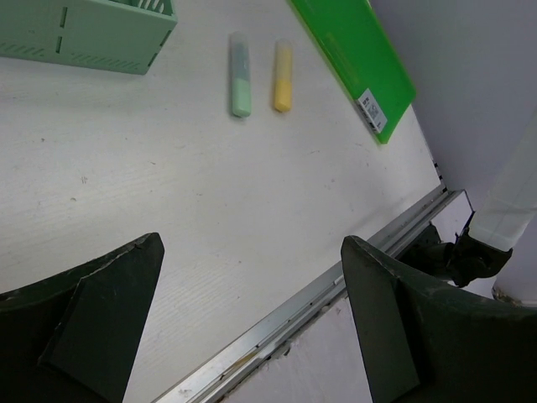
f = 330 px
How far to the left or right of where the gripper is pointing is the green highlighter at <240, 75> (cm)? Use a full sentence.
Measured left/right from the fingertips, the green highlighter at <240, 75> sits 2.4 cm to the left.
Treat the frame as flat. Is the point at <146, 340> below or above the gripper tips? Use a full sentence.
In the frame, the point at <146, 340> is below the gripper tips.
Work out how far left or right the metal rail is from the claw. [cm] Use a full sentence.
Relative to the jaws, the side-to-side position of the metal rail is 4.5 cm to the right.
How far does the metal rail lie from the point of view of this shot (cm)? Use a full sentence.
The range from the camera to the metal rail is 40.4 cm.
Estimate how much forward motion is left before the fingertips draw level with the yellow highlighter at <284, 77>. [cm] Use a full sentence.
The remaining forward travel before the fingers are even with the yellow highlighter at <284, 77> is 33.8 cm.
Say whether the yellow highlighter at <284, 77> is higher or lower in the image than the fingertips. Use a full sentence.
In the image, the yellow highlighter at <284, 77> appears higher than the fingertips.
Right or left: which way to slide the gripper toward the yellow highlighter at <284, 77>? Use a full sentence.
Compared with the jaws, the yellow highlighter at <284, 77> is off to the right.
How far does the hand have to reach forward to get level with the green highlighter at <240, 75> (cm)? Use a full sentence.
Only counting the approach direction, the green highlighter at <240, 75> is forward of the fingertip plane by 29.5 cm.
